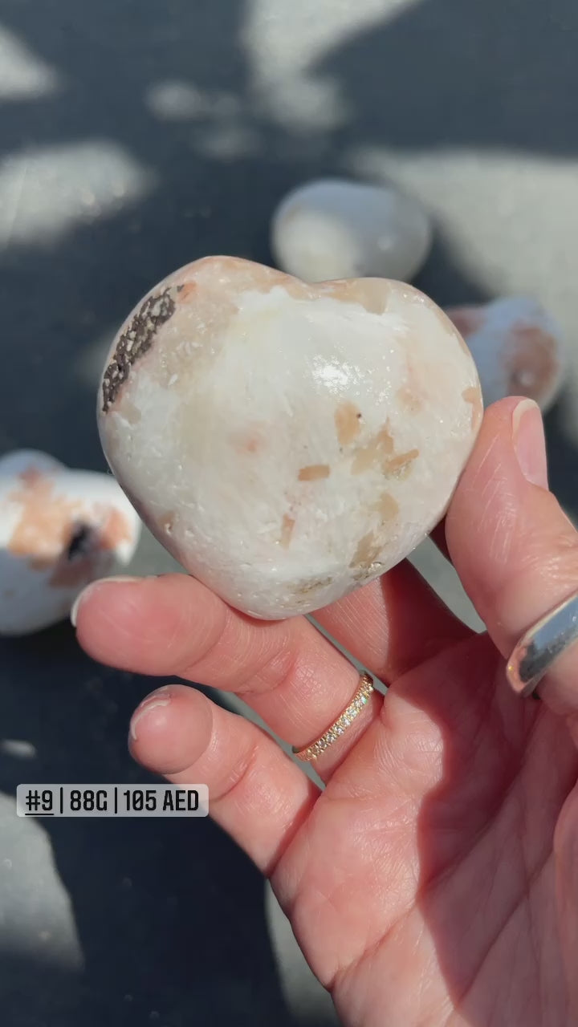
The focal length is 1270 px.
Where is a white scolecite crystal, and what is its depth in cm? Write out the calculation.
Position in the image: (286, 426)
Edges: (101, 402), (468, 454)
Size in pixels = √((468 - 101)² + (454 - 402)²) = 371 px
Real size ≈ 4.9 cm
Distance = focal length · real size / size in pixels = 1270 · 4.9 / 371 = 16.8 cm
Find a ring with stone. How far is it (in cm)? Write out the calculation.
Position in the image: (337, 723)
Edges: (303, 761), (372, 680)
Size in pixels = √((372 - 303)² + (761 - 680)²) = 106 px
Real size ≈ 1.7 cm
Distance = focal length · real size / size in pixels = 1270 · 1.7 / 106 = 20.4 cm
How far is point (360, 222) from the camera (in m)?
0.273
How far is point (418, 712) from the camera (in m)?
0.197
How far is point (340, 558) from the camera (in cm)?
16.9
